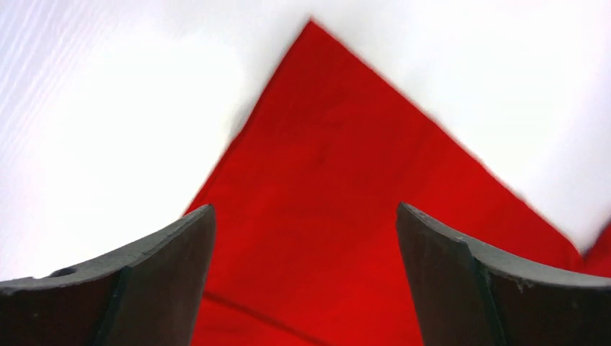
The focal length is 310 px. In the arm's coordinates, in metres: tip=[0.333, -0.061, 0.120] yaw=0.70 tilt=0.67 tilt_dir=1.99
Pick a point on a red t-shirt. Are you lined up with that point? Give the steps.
Red t-shirt: at (317, 159)
Where the gripper would land if it went straight down: (279, 166)
Error right in the image ~ 0.031 m
Error up in the image ~ 0.004 m
Image right, in the arm's axes = (cos(yaw), sin(yaw)) = (cos(0.70), sin(0.70)) = (0.765, 0.644)
Image up, in the arm's axes = (-sin(yaw), cos(yaw)) = (-0.644, 0.765)
Move = error right * image right + error up * image up = 0.031 * (0.765, 0.644) + 0.004 * (-0.644, 0.765) = (0.021, 0.023) m
Target = tip + move = (0.333, -0.061) + (0.021, 0.023) = (0.354, -0.038) m
Distance to move = sqrt(0.021**2 + 0.023**2) = 0.031 m
Lined up (within 0.02 m)? 0.031 >= 0.02, so no
